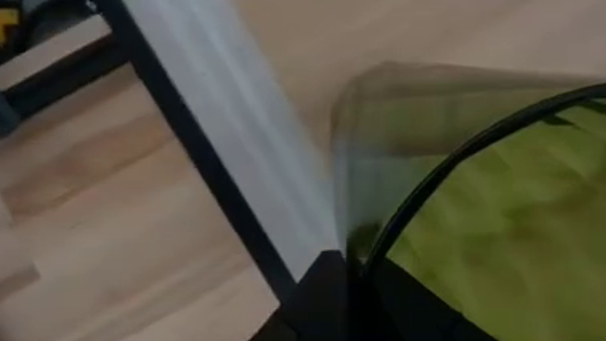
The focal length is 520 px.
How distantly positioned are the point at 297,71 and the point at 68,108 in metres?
0.21

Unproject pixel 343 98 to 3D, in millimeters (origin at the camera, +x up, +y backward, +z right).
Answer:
(35, -257, 20)

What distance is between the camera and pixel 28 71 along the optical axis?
36.3 cm

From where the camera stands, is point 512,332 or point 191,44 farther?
point 191,44

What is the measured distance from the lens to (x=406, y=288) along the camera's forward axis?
8.4 cm

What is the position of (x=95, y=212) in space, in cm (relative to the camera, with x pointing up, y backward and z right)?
(-3.1, -38.8, -15.5)

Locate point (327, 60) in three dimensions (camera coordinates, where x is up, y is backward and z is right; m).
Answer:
(0.054, -0.256, 0.012)

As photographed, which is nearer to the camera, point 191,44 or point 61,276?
point 191,44

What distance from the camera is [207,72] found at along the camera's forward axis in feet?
0.82

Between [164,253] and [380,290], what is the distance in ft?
1.10

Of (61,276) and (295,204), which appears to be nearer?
(295,204)

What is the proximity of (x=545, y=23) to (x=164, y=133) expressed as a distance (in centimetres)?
26.6

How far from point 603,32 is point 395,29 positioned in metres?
0.11

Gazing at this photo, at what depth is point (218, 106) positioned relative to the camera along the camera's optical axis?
0.825 feet

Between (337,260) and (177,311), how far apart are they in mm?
326

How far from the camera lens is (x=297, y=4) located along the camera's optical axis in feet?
0.83

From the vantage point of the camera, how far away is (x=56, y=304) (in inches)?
15.22

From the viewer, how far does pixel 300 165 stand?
10.04 inches

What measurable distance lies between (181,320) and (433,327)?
35.5cm

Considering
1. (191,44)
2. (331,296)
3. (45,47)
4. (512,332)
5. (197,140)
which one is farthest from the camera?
(45,47)

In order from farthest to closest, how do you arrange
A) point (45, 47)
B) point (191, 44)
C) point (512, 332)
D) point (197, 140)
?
1. point (45, 47)
2. point (191, 44)
3. point (197, 140)
4. point (512, 332)

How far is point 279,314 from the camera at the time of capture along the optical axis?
75 mm

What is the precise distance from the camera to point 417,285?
8.6 centimetres
